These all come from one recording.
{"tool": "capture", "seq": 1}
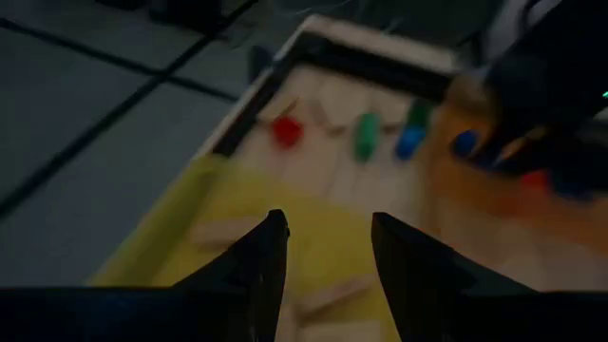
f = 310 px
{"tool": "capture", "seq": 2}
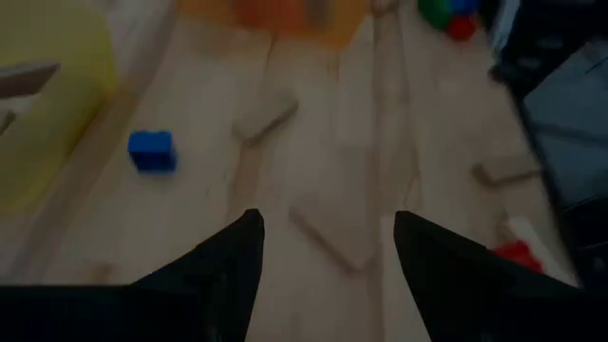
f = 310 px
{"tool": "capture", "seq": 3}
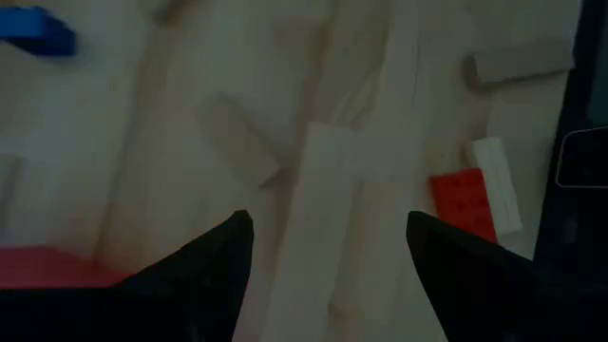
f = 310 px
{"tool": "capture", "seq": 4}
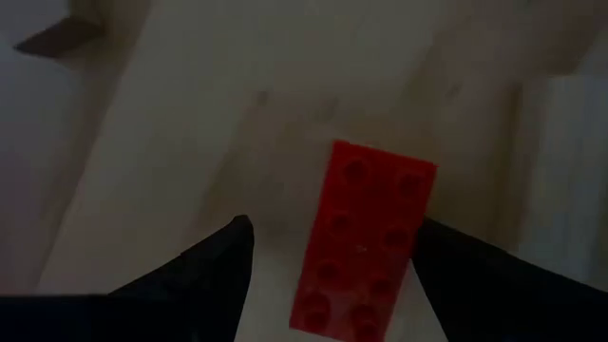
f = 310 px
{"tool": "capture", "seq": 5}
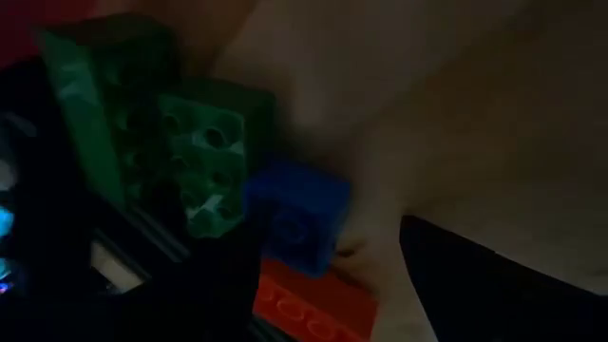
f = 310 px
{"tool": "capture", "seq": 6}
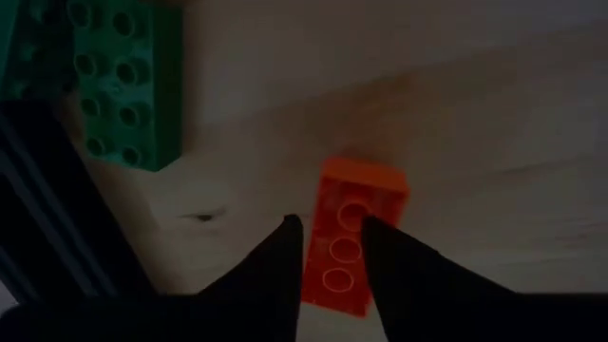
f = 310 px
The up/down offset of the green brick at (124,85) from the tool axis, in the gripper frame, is 47 mm up.
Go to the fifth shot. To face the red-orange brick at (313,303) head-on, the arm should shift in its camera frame down.
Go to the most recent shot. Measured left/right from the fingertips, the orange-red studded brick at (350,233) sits 6 mm right.
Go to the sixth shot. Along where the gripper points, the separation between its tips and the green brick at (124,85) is 23 mm.
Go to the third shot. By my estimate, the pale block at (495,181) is 227 mm from the camera.
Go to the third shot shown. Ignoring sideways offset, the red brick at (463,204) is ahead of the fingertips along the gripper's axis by 107 mm.
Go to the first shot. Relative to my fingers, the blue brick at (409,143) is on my right.
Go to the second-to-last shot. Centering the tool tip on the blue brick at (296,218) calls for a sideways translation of 13 mm left.
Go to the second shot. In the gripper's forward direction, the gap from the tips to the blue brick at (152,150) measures 141 mm.
